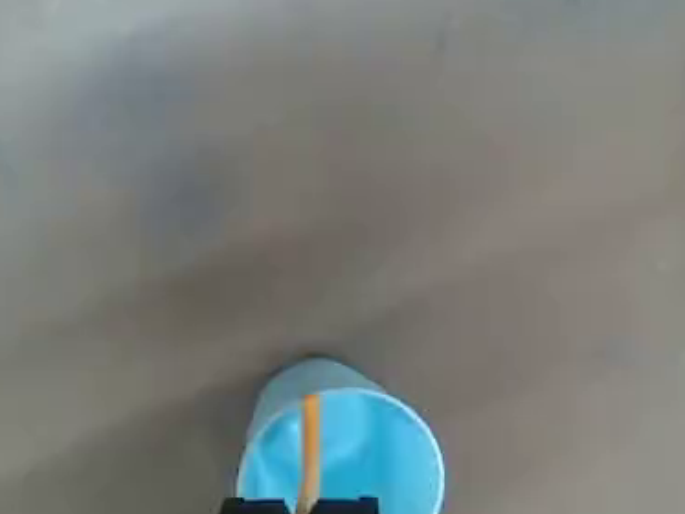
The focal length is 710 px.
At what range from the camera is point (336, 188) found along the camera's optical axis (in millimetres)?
307

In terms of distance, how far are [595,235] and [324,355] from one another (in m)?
0.14

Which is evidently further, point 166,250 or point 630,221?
point 630,221

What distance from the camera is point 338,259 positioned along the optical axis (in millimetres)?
316

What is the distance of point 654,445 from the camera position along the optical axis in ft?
1.26

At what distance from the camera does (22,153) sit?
0.912 feet

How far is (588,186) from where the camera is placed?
0.33m

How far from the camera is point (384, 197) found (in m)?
0.31

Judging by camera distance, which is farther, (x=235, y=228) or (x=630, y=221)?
(x=630, y=221)

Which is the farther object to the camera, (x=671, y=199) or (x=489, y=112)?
(x=671, y=199)

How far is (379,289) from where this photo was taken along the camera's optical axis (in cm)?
32.4

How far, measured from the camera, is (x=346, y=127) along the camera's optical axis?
30.0 cm

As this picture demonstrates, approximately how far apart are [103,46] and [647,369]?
300 mm

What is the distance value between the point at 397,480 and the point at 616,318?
0.462 ft

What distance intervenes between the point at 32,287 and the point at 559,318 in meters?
0.24

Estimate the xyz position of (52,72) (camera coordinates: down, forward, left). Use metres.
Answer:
(-0.069, 0.272, 0.109)

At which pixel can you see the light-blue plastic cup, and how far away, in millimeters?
(346,458), 333 millimeters

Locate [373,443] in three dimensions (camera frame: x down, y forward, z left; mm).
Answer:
(87, 326, -15)
